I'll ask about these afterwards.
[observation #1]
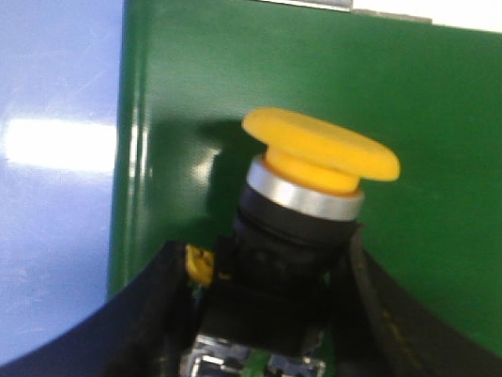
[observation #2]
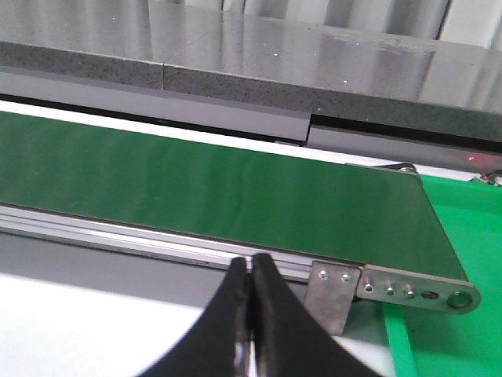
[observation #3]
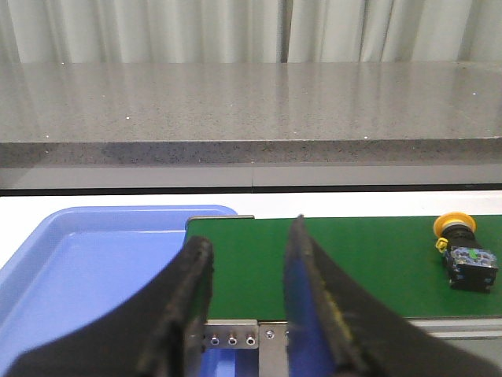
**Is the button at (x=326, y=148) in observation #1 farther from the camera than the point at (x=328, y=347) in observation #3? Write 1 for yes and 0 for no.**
1

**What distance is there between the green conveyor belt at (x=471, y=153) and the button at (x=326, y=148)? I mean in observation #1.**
3.8 inches

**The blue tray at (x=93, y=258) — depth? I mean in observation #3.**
19.6 inches

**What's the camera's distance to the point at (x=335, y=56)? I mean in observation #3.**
42.6 inches

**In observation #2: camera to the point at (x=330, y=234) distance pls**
11.6 inches

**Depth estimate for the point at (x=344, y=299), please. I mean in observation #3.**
3.2 inches

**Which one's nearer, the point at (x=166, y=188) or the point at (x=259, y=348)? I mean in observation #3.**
The point at (x=259, y=348)

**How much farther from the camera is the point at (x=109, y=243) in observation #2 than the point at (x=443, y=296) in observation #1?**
4.3 inches

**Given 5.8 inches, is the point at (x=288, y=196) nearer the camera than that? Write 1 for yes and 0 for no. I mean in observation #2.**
0

